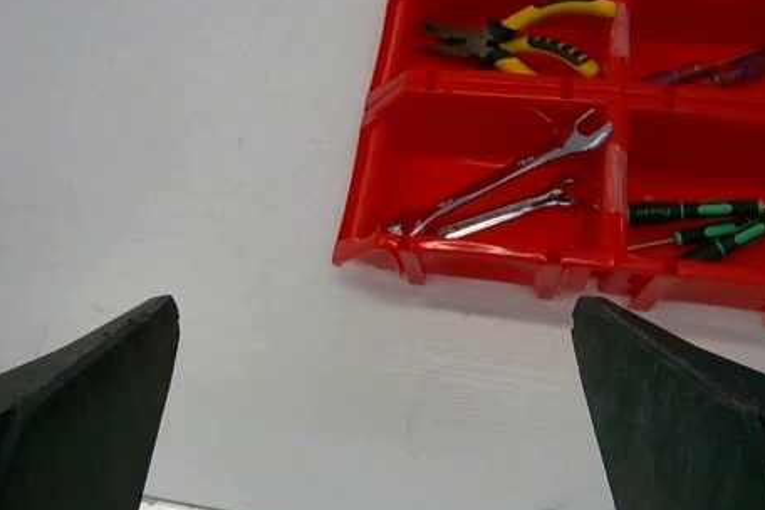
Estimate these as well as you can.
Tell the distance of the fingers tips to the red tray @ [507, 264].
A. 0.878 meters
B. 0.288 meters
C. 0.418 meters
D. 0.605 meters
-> B.
